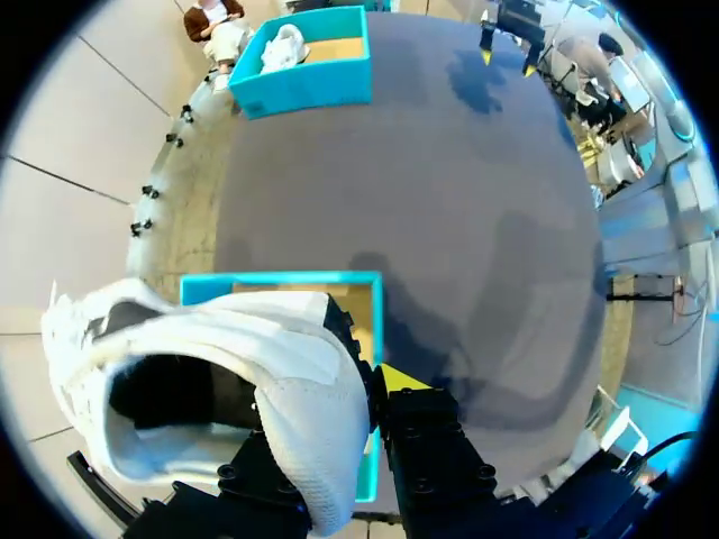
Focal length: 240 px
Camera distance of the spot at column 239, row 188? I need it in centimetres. 44.5 centimetres
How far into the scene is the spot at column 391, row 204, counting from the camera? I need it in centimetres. 42.3 centimetres
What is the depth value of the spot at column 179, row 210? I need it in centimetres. 129.7 centimetres
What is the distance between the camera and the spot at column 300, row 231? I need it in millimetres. 429 millimetres
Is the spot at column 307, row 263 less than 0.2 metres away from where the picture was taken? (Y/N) N
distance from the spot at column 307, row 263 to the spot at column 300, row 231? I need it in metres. 0.061 metres
